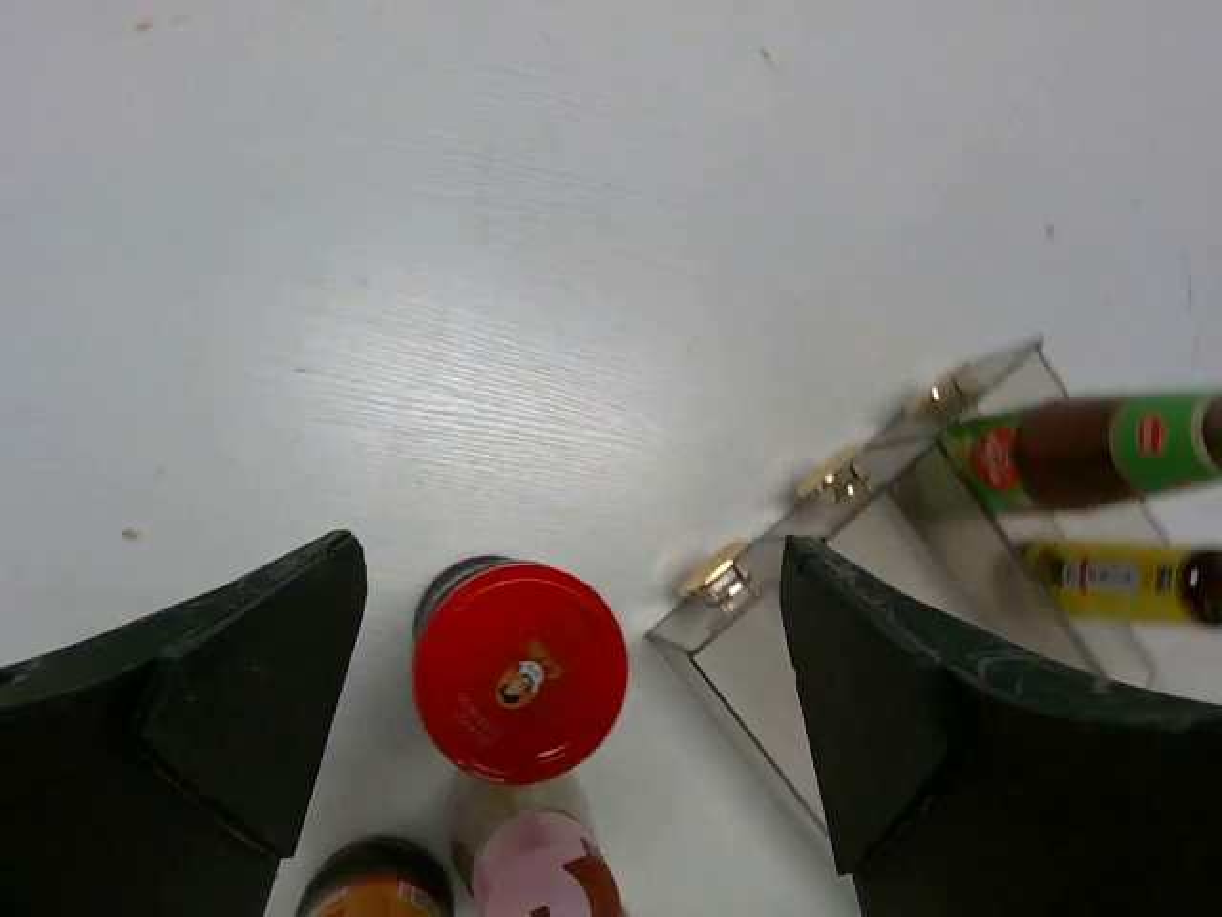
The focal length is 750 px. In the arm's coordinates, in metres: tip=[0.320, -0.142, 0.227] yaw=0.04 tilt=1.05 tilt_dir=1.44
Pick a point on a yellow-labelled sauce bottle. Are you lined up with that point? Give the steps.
Yellow-labelled sauce bottle: pixel (1156, 583)
Where the gripper would land if lowered vertically: (504, 556)
Error right in the picture: about 0.300 m
Error up in the picture: about -0.010 m
Picture right, in the arm's axes = (cos(yaw), sin(yaw)) = (cos(0.04), sin(0.04)) = (0.999, 0.040)
Picture up, in the arm's axes = (-sin(yaw), cos(yaw)) = (-0.040, 0.999)
Move = error right * picture right + error up * picture up = 0.300 * (0.999, 0.040) + (-0.010) * (-0.040, 0.999) = (0.300, 0.002) m
Target = tip + move = (0.320, -0.142) + (0.300, 0.002) = (0.620, -0.140) m
Distance to move = sqrt(0.300^2 + 0.002^2) = 0.300 m
Lined up (within 0.02 m)? 0.300 >= 0.02, so no
